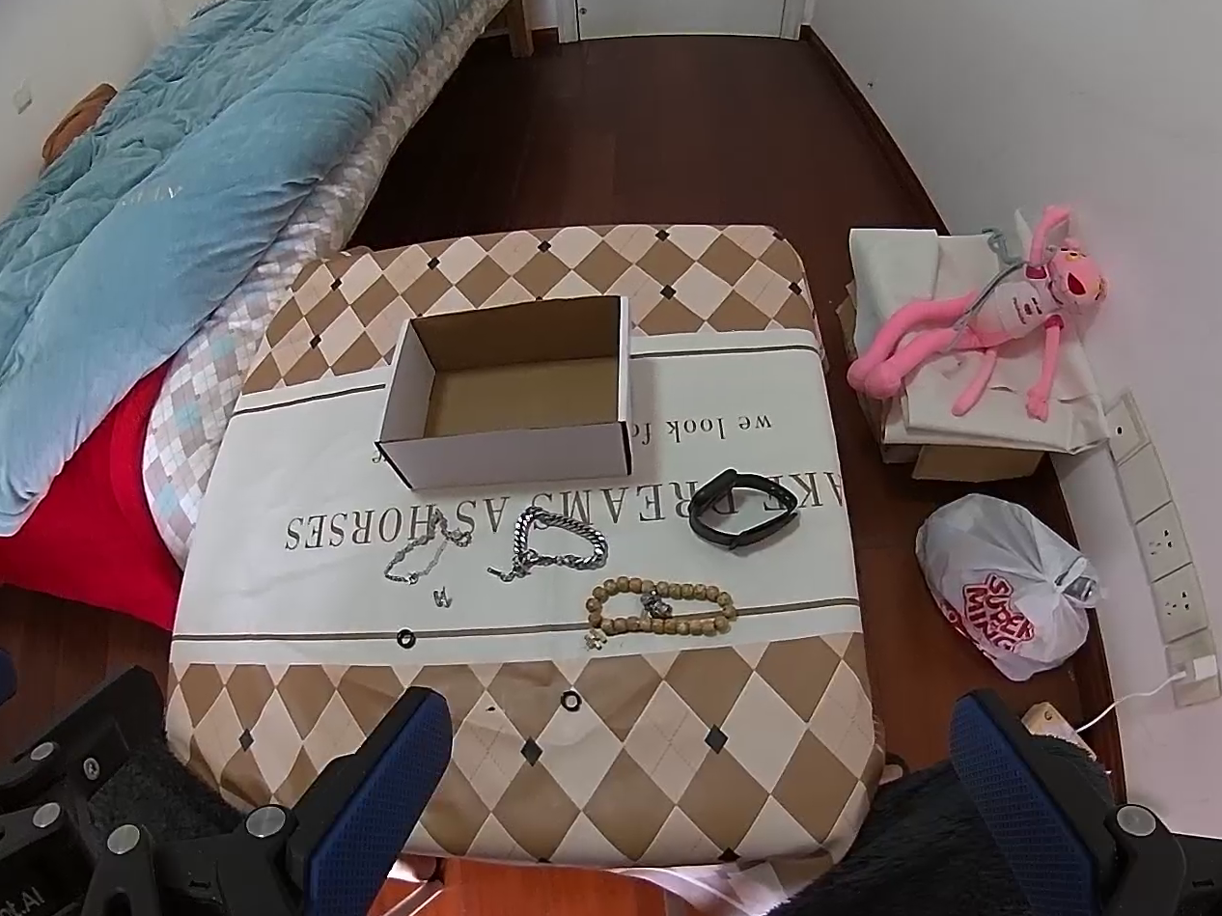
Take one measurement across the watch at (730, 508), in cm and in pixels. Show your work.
Real size: about 7.2 cm
Opposite edges: (690, 499), (789, 523)
Apparent size = sqrt((789 - 690)^2 + (523 - 499)^2) = 102 px
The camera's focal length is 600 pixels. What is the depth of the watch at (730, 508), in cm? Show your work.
Distance = focal length * real size / apparent size = 600 * 7.2 / 102 = 42.4 cm
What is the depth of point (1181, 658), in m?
0.587
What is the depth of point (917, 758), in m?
0.776
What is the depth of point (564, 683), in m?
0.379
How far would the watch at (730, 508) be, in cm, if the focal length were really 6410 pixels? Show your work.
Distance = focal length * real size / apparent size = 6410 * 7.2 / 102 = 452.5 cm
